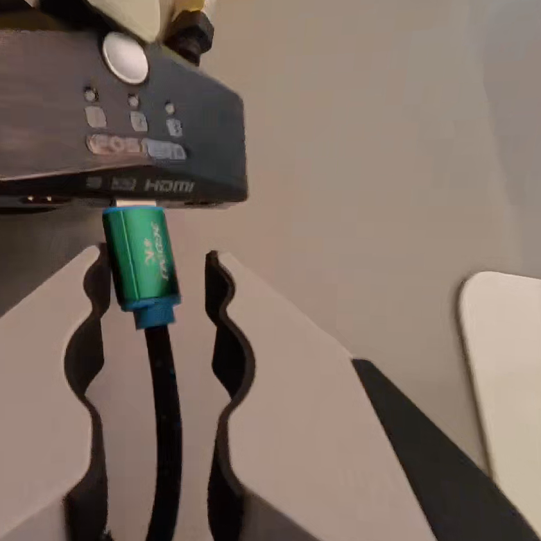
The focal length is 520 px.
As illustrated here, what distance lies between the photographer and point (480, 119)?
38.0 cm

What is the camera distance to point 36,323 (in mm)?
93

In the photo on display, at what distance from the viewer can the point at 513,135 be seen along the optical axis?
0.397 m

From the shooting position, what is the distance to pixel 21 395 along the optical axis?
0.076m

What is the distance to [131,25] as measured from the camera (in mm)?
133

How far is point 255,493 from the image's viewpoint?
2.71 inches

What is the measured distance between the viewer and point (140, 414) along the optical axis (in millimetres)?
181

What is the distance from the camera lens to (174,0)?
254mm

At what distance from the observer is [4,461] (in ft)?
0.213

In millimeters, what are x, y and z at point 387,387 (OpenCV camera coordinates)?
(18, 20, 93)
